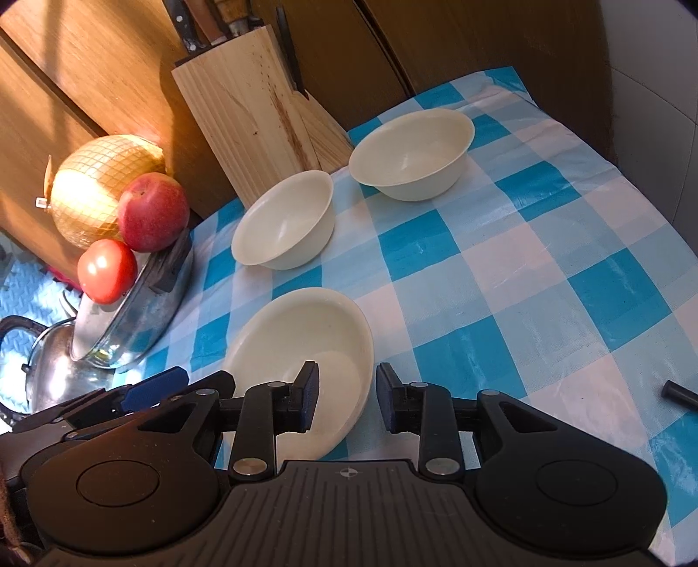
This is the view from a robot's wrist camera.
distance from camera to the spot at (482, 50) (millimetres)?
~319 mm
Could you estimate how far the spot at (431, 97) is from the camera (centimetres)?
~35.7 cm
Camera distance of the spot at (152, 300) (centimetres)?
~32.6 cm
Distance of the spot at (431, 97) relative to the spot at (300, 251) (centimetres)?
~27.9 cm
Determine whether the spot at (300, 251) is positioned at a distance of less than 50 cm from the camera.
yes
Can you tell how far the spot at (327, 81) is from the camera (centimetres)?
~35.1 cm
